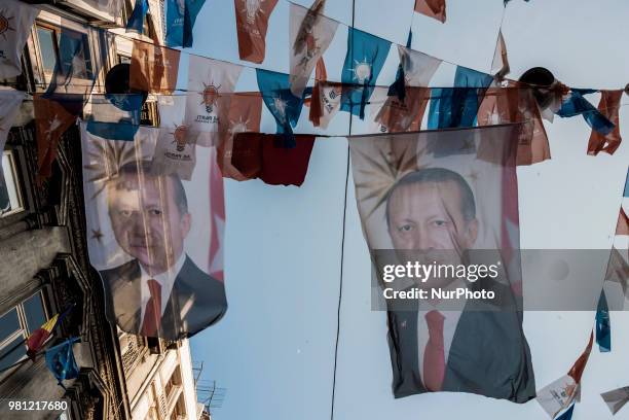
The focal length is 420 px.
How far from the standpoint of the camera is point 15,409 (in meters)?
9.47

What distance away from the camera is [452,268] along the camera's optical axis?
7973 millimetres

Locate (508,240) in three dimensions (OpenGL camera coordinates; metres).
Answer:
(3.56, -0.56, -7.79)

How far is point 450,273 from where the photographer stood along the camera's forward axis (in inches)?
315

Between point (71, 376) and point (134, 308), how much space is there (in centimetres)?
241

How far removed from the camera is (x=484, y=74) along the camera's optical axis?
30.1 ft

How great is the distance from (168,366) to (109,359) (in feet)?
16.8

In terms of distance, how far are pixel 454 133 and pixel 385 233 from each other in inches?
87.6

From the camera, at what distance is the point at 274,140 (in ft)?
32.3

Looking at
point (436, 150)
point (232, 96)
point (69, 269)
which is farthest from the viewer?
point (69, 269)

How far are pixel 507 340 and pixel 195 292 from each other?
652cm

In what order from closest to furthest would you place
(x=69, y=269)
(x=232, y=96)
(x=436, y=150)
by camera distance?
1. (x=436, y=150)
2. (x=232, y=96)
3. (x=69, y=269)

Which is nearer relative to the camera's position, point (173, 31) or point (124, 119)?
point (173, 31)

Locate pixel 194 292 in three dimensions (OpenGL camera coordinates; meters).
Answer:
(-2.69, -1.86, -9.54)

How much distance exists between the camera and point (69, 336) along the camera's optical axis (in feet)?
37.6

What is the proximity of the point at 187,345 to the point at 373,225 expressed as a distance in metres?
16.0

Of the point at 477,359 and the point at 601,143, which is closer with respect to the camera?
the point at 477,359

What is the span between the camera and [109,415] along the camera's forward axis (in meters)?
12.5

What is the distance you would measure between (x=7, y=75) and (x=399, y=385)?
9.60 metres

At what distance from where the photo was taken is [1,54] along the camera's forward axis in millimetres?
7988

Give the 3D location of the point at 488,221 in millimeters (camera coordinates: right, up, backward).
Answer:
(3216, -218, -7824)

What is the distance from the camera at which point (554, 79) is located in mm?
10930

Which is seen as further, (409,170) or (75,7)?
(75,7)
